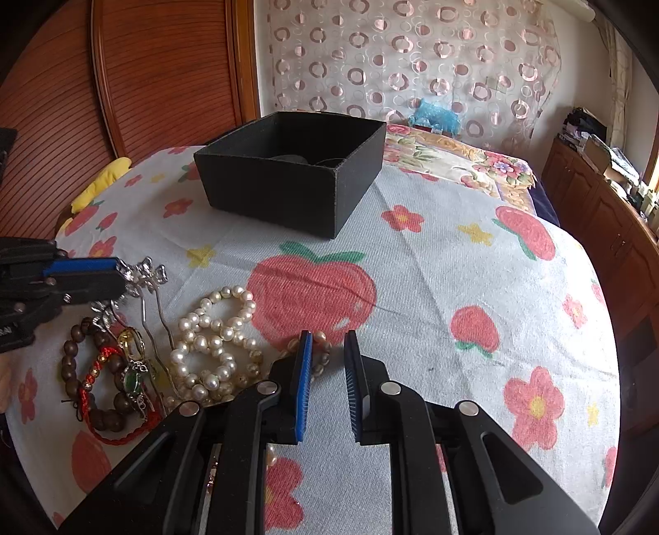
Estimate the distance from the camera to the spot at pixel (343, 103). Around 169.1 centimetres
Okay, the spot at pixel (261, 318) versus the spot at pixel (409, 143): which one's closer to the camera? The spot at pixel (261, 318)
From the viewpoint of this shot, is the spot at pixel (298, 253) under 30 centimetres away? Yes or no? Yes
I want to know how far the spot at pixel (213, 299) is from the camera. Around 14.4 centimetres
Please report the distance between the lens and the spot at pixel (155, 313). Around 13.9 centimetres
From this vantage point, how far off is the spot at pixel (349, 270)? Around 16.2 centimetres
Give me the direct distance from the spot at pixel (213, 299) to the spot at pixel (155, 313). Around 4.7 centimetres
